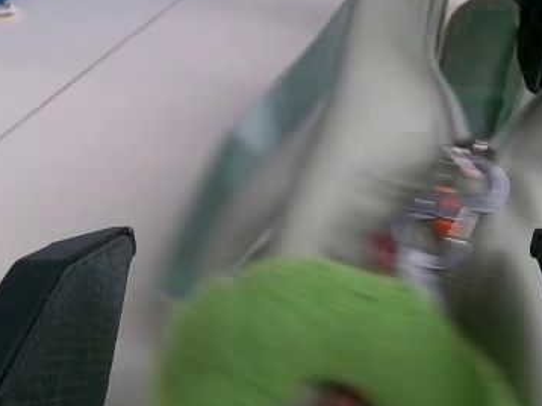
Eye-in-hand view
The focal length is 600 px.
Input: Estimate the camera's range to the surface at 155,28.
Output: The surface at 155,28 lies at roughly 48.0 cm from the camera.
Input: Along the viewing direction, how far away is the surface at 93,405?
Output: The distance from the camera to the surface at 93,405 is 7.9 cm.
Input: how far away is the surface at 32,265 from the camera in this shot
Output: The surface at 32,265 sits 7.8 cm from the camera.
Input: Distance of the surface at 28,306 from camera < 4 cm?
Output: no
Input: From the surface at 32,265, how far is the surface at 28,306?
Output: Measured point to point, the surface at 32,265 and the surface at 28,306 are 1.1 cm apart.
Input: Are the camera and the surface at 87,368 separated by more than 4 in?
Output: no
